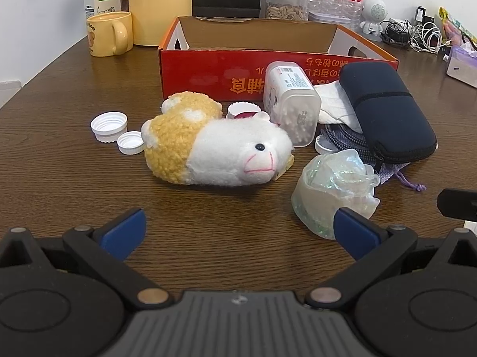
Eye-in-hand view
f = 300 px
**Question:** Please state how far the tissue box at (467, 68) has to travel left/right, up/down and forward/back, in directions relative to the camera, to get to the plush hamster at (193, 145). In mm, please.
**Answer:** 595 to the left, 176 down, 336 back

**Question:** Which side of the red cardboard box at (221, 59) is the tissue box at (467, 68) on in the image, left or right?
**Answer:** right

**Question:** Does the plush hamster exceed the width that fits between gripper fingers opened to 90 mm?
**Answer:** Yes

**Question:** To reach the red cardboard box at (221, 59), which vertical direction in the picture must the plush hamster travel?
**Answer:** up

**Question:** Is the plush hamster closer to the camera or farther from it than the red cardboard box at (221, 59)?
**Answer:** closer

